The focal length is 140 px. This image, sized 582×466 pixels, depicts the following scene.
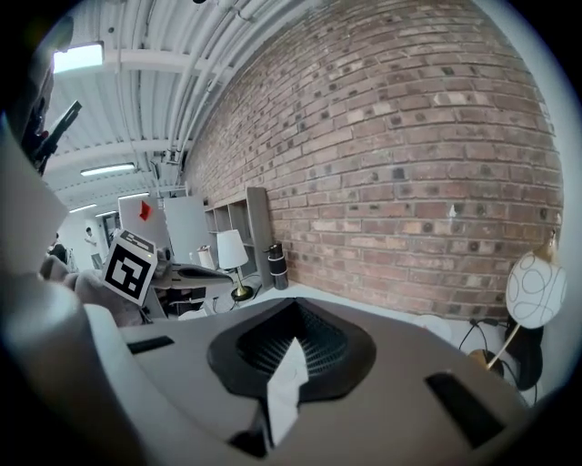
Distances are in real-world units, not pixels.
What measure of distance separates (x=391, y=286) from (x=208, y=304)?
89.5 centimetres

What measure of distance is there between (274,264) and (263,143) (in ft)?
2.320

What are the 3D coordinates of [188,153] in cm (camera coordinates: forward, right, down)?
(218.8, -215.5, -161.7)

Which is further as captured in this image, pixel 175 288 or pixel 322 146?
pixel 322 146

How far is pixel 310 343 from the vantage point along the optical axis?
3.22 inches

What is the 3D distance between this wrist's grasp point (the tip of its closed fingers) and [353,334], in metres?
0.062

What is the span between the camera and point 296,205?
26.47 inches

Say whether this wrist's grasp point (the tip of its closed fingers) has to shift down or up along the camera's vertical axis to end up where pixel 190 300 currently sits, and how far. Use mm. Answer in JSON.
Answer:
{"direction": "down", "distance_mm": 43}

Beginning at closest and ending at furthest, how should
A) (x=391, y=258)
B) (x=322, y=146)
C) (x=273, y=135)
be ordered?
(x=391, y=258) < (x=322, y=146) < (x=273, y=135)

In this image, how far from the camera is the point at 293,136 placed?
23.23 inches

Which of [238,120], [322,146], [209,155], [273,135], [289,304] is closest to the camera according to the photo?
[289,304]

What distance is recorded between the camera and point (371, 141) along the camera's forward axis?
389mm

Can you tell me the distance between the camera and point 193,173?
80.60 inches

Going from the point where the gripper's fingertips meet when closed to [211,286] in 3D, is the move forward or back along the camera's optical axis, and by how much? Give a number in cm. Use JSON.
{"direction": "forward", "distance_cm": 7.2}

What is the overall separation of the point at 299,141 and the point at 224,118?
1.038 meters

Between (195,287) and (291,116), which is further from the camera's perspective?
(291,116)

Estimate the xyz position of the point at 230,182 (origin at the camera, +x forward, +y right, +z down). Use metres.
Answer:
(1.091, -0.548, -0.430)

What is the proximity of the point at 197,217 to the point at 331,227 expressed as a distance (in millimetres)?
1655

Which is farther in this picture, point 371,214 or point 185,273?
point 371,214

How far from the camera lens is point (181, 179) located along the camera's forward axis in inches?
126.19

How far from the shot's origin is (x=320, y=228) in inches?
24.09

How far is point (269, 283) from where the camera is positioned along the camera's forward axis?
80.1 cm

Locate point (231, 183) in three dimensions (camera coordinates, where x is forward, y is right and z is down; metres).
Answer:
(1.083, -0.534, -0.418)

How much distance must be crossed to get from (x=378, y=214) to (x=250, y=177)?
807mm

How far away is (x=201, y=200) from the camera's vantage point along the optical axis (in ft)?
5.036

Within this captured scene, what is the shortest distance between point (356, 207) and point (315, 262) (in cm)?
33.3

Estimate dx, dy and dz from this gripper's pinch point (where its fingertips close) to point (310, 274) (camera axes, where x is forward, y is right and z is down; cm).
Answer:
(60.4, 9.5, 17.0)
